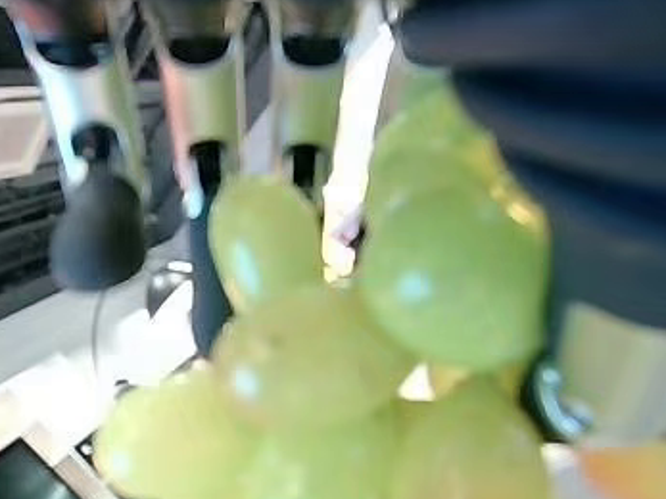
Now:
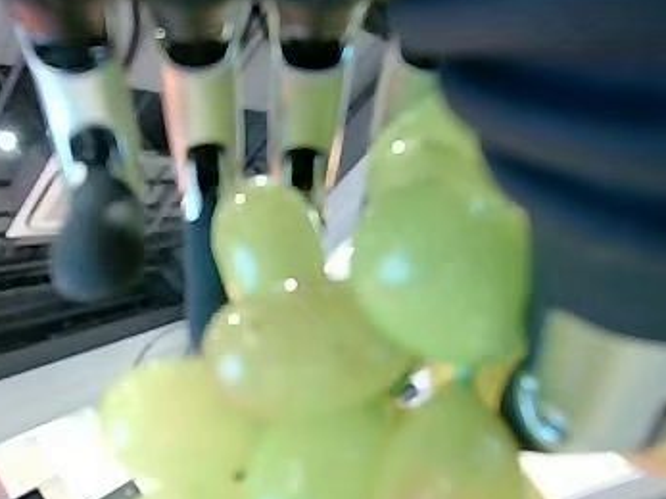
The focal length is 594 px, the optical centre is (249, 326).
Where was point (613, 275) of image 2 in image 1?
on the gripper
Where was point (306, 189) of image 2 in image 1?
on the gripper
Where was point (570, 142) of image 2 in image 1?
on the gripper
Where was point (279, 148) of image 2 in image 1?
on the gripper
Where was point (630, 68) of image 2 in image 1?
on the gripper
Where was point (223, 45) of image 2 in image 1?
on the gripper
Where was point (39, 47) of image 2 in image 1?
on the gripper
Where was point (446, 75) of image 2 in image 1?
on the gripper
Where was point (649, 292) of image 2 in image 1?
on the gripper
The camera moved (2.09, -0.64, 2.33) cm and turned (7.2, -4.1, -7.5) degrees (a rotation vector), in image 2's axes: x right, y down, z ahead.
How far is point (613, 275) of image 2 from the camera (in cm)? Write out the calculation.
Match in image 1: it moves with the camera, so can't triangulate
Depth by eye ≈ 6.1 cm
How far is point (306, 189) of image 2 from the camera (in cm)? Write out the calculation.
Match in image 1: it moves with the camera, so can't triangulate
Depth by eye ≈ 14.1 cm
